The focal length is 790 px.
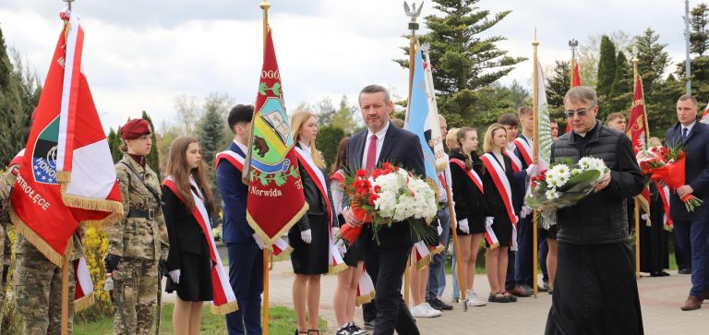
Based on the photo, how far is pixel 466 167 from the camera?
401 inches

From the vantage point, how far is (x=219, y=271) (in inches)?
272

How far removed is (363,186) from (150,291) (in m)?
2.02

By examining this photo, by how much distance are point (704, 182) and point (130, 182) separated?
697cm

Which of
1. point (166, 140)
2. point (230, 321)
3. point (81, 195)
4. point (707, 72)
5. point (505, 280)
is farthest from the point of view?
point (166, 140)

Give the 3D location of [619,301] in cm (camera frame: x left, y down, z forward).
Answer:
(-200, 101, 599)

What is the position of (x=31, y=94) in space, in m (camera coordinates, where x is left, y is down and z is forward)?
(5.66, -1.28, 13.95)

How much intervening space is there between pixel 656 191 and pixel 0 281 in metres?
10.6

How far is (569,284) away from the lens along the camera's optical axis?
6.09 m

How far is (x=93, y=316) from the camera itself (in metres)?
9.43

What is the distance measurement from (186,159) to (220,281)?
43.0 inches

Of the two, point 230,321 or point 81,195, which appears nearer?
point 81,195

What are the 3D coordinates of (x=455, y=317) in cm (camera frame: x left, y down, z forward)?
(-122, 180, 959)

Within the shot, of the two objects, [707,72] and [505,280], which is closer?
[505,280]

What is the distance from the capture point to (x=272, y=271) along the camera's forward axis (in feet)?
53.3

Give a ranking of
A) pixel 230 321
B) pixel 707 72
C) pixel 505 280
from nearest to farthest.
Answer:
pixel 230 321 < pixel 505 280 < pixel 707 72

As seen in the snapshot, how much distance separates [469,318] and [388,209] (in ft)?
12.4

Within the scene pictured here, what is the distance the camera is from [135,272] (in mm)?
6520

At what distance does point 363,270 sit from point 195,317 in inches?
78.5

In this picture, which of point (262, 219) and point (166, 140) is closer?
point (262, 219)

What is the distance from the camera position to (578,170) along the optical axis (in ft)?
19.0

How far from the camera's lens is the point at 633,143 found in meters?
13.1

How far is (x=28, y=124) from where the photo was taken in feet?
44.9
